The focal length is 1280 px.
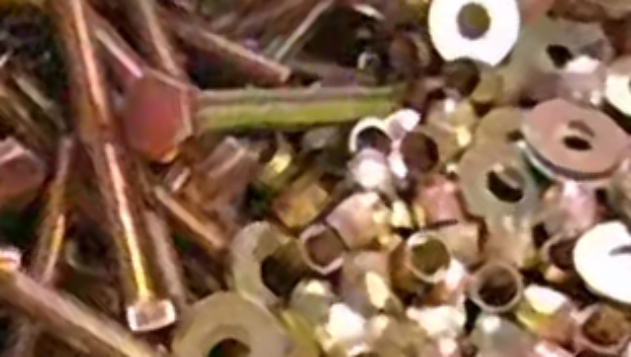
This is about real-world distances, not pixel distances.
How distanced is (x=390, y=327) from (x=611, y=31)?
114 mm

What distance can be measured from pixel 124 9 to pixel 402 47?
7.8 cm

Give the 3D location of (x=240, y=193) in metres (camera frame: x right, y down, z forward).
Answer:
(-0.019, 0.004, 0.322)

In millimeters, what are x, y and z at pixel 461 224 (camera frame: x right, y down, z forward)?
(35, 11, 314)

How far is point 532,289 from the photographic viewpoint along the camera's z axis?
304 millimetres

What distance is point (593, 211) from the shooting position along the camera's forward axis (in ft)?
1.020

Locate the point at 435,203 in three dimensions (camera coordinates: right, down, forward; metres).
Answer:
(0.029, 0.006, 0.319)

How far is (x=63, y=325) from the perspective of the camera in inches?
10.30

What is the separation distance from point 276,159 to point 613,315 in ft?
0.290

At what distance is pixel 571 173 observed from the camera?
0.321 metres

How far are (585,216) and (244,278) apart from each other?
82 mm

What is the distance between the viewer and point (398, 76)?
0.345m

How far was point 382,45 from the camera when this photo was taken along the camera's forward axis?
0.349 meters

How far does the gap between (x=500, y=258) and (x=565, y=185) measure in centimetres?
2.5

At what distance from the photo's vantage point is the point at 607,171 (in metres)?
0.321

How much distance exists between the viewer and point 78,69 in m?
0.282

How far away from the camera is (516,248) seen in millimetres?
311
